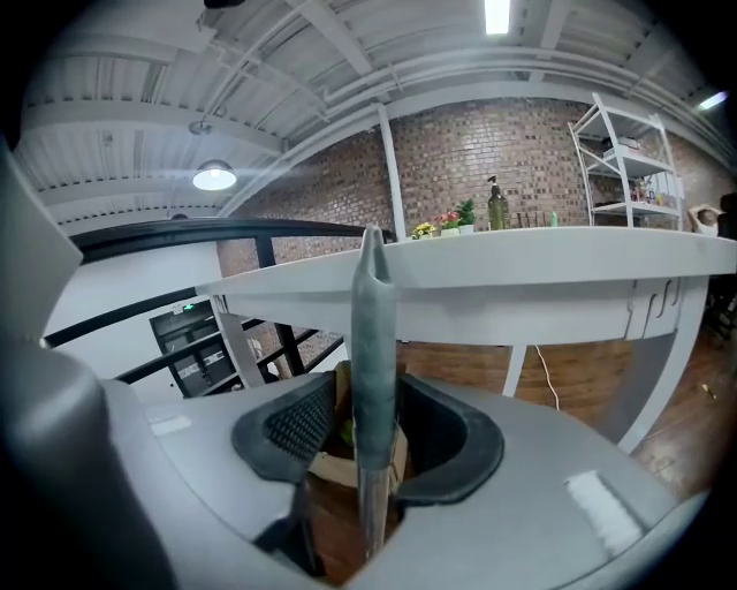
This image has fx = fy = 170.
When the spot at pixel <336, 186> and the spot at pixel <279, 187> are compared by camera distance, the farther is the spot at pixel <279, 187>.
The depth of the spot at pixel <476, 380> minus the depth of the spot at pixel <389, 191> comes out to -1.08 meters.
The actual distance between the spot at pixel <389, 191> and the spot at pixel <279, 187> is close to 2.13 meters.
